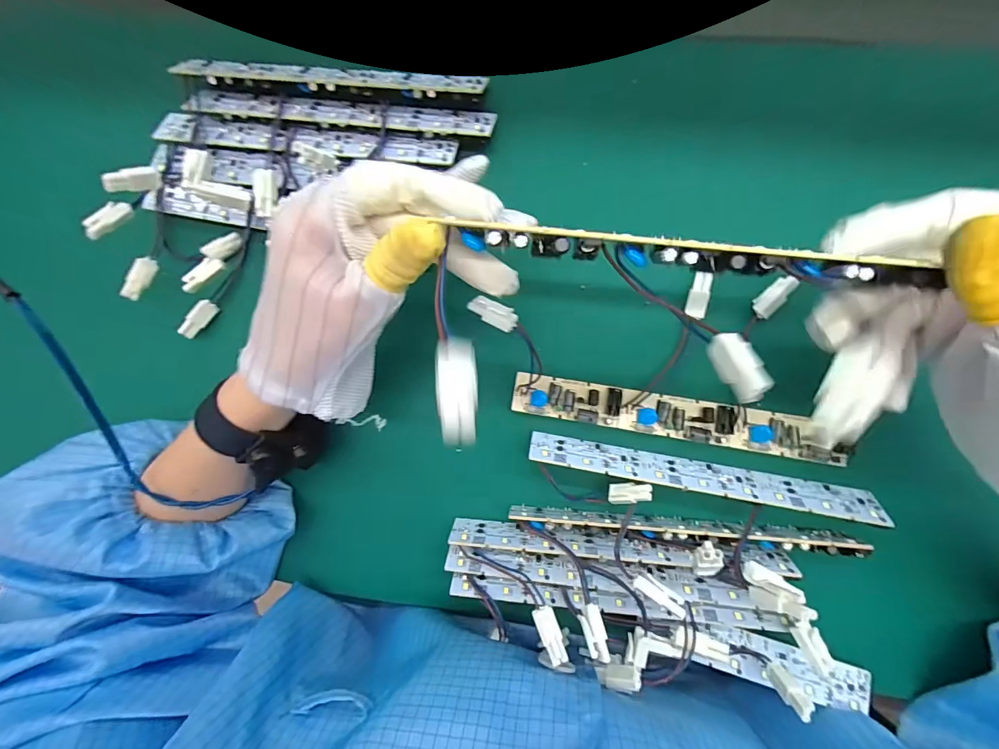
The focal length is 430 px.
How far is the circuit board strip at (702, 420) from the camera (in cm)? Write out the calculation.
Opposite edges: (511, 392), (853, 449)
Physical span ≈ 20.2 cm
Span in the image = √((853 - 511)² + (449 - 392)²) = 347 px
Distance = focal length × physical span / span in the image = 430 × 20.2 / 347 = 25.0 cm
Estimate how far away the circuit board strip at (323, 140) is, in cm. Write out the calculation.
Opposite edges: (157, 127), (457, 154)
Physical span ≈ 18.3 cm
Span in the image = √((457 - 157)² + (154 - 127)²) = 301 px
Distance = focal length × physical span / span in the image = 430 × 18.3 / 301 = 26.1 cm
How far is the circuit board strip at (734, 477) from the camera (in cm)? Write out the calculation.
Opposite edges: (529, 444), (886, 511)
Physical span ≈ 20.7 cm
Span in the image = √((886 - 529)² + (511 - 444)²) = 363 px
Distance = focal length × physical span / span in the image = 430 × 20.7 / 363 = 24.5 cm
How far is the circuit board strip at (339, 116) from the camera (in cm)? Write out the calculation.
Opposite edges: (187, 102), (494, 126)
Physical span ≈ 18.4 cm
Span in the image = √((494 - 187)² + (126 - 102)²) = 308 px
Distance = focal length × physical span / span in the image = 430 × 18.4 / 308 = 25.7 cm
